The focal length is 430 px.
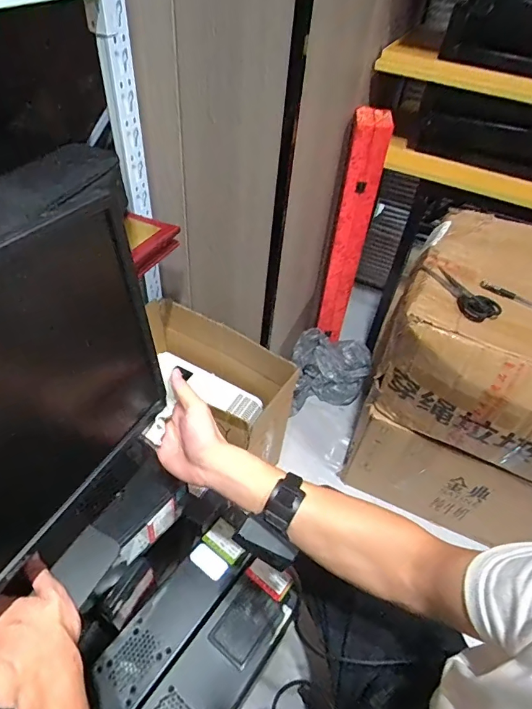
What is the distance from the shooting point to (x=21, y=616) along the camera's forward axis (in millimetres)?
451

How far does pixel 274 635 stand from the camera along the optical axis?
0.681 m

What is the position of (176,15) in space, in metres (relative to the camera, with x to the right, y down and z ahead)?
(-0.134, -0.510, 0.648)

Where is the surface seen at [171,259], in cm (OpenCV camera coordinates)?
(-21.6, -21.6, 98.0)

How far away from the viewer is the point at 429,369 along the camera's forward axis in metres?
0.797

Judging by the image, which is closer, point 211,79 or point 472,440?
point 211,79

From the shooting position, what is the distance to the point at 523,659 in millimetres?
307

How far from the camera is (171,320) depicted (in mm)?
1074

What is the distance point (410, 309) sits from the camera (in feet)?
2.533

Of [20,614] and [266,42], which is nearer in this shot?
[20,614]

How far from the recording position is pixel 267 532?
0.477 meters

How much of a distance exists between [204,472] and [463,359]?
0.491 metres

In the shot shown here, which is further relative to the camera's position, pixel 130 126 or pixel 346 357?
pixel 346 357

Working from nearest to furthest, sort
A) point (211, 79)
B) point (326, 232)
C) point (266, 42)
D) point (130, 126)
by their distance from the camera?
point (266, 42) → point (211, 79) → point (130, 126) → point (326, 232)

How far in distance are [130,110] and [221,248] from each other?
28.9 centimetres

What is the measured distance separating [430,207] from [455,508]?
0.865m

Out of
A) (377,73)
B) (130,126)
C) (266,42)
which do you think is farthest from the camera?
(377,73)

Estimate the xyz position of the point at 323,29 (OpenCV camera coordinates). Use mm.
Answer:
(95, -534, 709)

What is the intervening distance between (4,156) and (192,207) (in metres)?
0.531

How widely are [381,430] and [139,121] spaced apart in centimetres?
78.8

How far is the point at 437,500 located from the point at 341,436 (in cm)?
35.6

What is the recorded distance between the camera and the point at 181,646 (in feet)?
2.130

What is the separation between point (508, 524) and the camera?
100.3 centimetres
